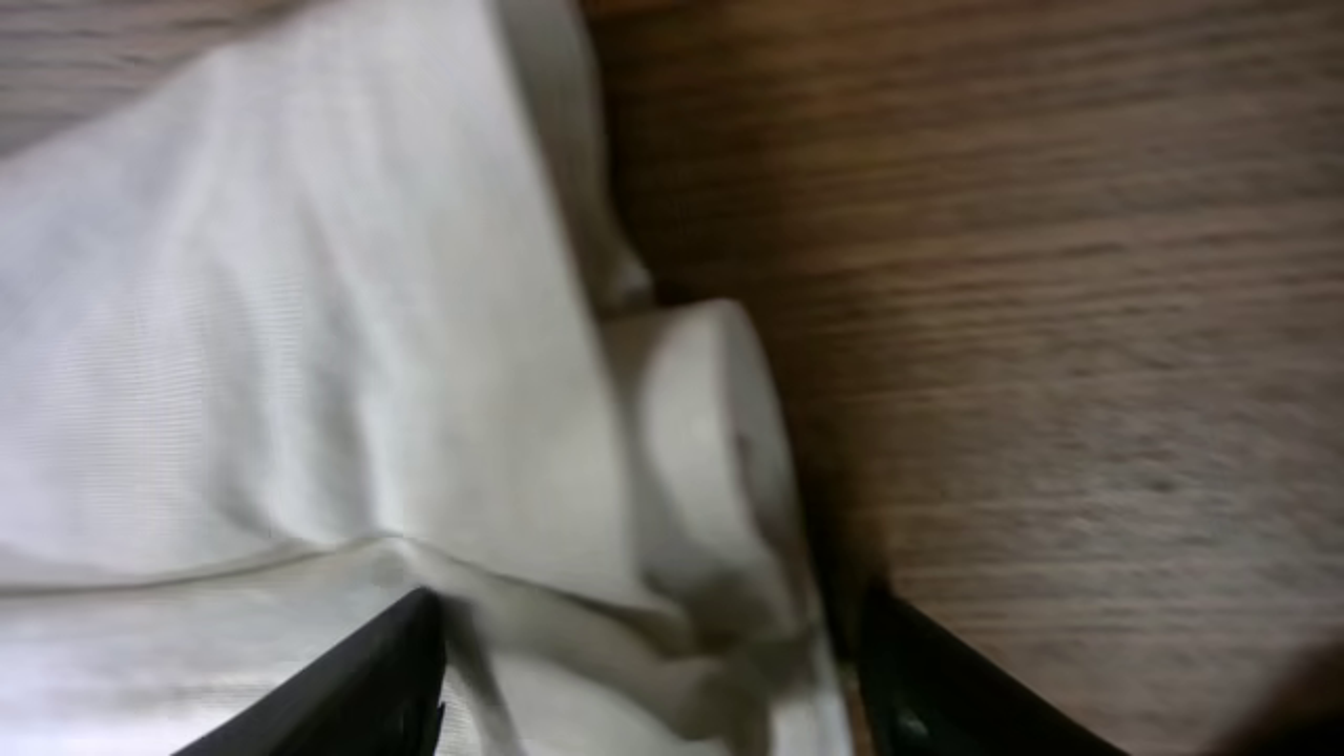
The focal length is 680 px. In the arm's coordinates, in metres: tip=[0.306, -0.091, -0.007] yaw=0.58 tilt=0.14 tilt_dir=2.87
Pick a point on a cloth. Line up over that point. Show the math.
Cloth: at (324, 274)
Spot straight below the gripper: (664, 625)
Offset right in the picture ≈ -0.044 m
Offset up in the picture ≈ 0.048 m
Picture right, in the arm's axes = (cos(yaw), sin(yaw)) = (cos(0.58), sin(0.58)) = (0.836, 0.548)
Picture up, in the arm's axes = (-sin(yaw), cos(yaw)) = (-0.548, 0.836)
Move = offset right · picture right + offset up · picture up = -0.044 · (0.836, 0.548) + 0.048 · (-0.548, 0.836) = (-0.063, 0.016) m
New position = tip + move = (0.306, -0.091) + (-0.063, 0.016) = (0.243, -0.075) m
Distance to move = √((-0.063)² + 0.016²) = 0.065 m
Lined up before the move (within 0.02 m)? 0.065 ≥ 0.02, so no
